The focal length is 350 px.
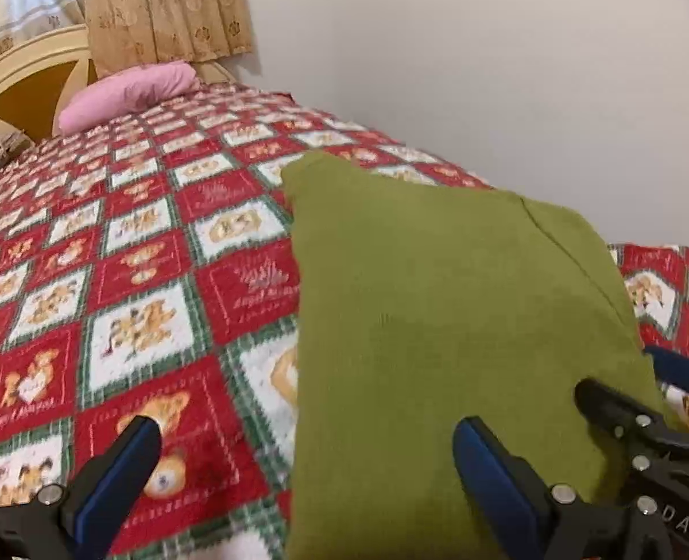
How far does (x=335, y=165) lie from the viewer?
0.276m

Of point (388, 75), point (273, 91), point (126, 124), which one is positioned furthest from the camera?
point (273, 91)

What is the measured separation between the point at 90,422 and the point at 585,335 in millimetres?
258

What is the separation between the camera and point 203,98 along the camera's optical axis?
0.957 meters

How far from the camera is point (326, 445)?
10.4cm

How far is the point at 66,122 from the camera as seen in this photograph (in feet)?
2.788

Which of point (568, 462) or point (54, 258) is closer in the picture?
point (568, 462)

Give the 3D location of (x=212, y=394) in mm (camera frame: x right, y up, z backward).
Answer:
(-66, -57, -160)

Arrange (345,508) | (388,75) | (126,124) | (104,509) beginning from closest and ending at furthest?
1. (104,509)
2. (345,508)
3. (126,124)
4. (388,75)

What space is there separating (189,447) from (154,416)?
3.0 cm

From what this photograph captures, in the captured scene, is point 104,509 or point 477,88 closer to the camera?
point 104,509

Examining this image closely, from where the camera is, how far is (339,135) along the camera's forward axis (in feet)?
1.752

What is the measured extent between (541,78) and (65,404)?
4.357 feet

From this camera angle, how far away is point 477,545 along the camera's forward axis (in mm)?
81

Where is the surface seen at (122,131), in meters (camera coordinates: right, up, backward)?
(-0.587, 0.430, -0.763)

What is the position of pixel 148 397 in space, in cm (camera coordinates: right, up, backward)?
(-10.3, -6.0, -15.8)

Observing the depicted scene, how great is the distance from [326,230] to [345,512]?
0.146 meters

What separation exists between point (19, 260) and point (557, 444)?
525mm

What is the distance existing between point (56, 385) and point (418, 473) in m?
0.214

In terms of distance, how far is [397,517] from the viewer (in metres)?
0.086

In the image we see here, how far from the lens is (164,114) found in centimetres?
84.3

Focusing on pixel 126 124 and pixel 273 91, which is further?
pixel 273 91

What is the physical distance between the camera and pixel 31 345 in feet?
0.612
